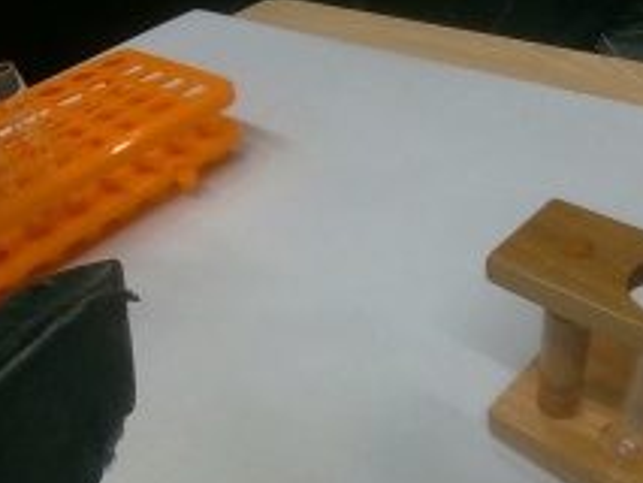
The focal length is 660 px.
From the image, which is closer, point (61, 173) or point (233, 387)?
point (233, 387)

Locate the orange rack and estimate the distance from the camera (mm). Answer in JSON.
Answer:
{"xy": [16, 173], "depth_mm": 345}

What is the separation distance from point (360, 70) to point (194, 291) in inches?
9.29

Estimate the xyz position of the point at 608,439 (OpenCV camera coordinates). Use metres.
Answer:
(0.091, 0.063, 0.198)

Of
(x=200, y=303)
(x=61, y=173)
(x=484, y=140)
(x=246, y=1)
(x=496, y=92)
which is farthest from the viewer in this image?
(x=246, y=1)

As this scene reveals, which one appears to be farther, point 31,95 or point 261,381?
point 31,95

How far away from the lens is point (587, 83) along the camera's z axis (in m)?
0.452

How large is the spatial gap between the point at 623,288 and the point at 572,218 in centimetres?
3.1

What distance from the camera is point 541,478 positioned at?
0.699 ft

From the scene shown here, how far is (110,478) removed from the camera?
0.817 feet

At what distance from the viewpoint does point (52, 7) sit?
113.8cm

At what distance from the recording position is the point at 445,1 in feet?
5.083

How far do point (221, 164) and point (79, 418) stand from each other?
0.344 m

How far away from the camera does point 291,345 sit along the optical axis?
0.930ft

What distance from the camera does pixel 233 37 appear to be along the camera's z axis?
0.576 metres

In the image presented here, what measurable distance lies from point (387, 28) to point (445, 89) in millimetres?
170

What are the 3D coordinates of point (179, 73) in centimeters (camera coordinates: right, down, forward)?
(-8.6, -10.3, 41.3)

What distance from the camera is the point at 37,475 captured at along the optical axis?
2.74 inches
